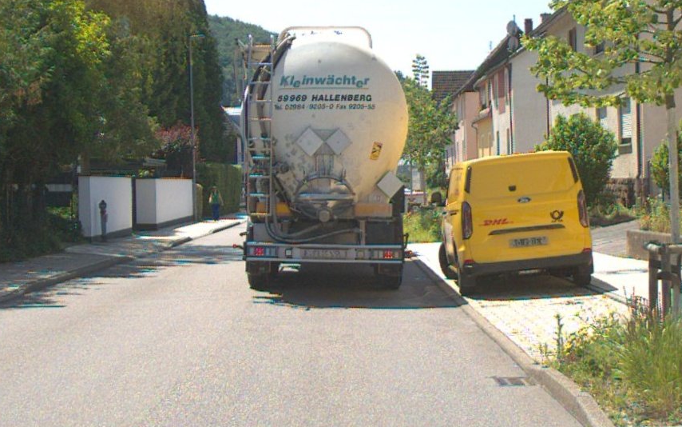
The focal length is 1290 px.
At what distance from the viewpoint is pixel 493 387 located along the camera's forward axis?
403 inches

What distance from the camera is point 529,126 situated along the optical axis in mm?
61482

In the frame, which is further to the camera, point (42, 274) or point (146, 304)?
point (42, 274)

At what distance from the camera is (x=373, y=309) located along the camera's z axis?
1724 centimetres

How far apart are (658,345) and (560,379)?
134 centimetres

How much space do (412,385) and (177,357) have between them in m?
2.70

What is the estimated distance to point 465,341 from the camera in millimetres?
13493

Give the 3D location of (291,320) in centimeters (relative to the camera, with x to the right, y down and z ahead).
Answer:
(-62, 125, 1586)

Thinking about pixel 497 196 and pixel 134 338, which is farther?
pixel 497 196

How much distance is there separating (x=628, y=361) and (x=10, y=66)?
52.8 feet

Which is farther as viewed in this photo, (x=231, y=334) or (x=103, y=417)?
(x=231, y=334)

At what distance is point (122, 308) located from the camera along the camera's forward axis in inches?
687

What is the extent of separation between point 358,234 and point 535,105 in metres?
43.9

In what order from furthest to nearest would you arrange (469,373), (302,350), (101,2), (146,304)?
(101,2)
(146,304)
(302,350)
(469,373)

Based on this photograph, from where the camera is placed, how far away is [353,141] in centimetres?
1823

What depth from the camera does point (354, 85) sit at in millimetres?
18396

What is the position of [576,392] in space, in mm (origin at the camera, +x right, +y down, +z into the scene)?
(1711, 1238, 9414)

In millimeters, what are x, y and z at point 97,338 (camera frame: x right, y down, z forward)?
(-2553, 1252, 13580)

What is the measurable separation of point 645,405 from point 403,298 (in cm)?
1038

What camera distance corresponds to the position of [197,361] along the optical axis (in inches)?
465

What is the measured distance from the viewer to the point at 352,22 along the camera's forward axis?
62.5ft

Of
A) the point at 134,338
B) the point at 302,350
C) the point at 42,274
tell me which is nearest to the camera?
the point at 302,350

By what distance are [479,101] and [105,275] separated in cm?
5487
